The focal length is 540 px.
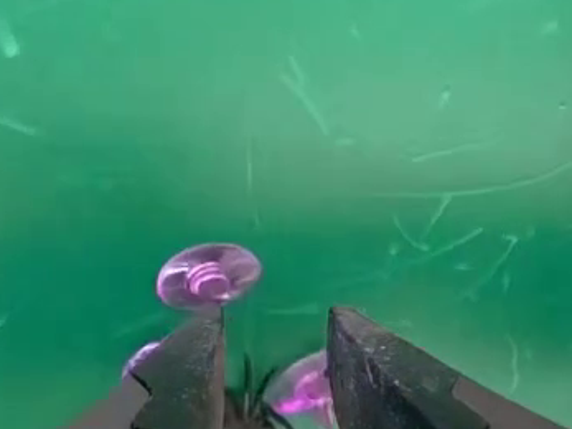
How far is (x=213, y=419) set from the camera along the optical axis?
0.271 ft

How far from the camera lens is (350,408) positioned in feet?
0.297

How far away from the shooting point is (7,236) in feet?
0.369

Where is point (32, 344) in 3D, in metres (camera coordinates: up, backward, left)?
(-0.029, -0.115, 0.058)

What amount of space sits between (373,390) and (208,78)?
0.253 feet

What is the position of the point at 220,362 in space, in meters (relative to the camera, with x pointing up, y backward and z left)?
(-0.024, -0.086, 0.011)

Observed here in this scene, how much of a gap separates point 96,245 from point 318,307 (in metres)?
0.056

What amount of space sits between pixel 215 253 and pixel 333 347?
40mm

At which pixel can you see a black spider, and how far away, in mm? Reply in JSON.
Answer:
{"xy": [253, 416], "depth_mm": 131}

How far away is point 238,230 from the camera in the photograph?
0.127 m

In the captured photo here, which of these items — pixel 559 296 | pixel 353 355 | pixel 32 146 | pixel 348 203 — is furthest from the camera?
pixel 559 296

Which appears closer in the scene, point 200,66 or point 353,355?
point 353,355

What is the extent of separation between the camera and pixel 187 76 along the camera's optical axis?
0.397 ft

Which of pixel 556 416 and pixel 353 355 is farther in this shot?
pixel 556 416

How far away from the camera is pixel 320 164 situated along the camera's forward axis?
132 mm

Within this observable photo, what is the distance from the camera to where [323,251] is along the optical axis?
13.4 centimetres

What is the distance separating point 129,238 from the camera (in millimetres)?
120

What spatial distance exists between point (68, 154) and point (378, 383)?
0.264ft
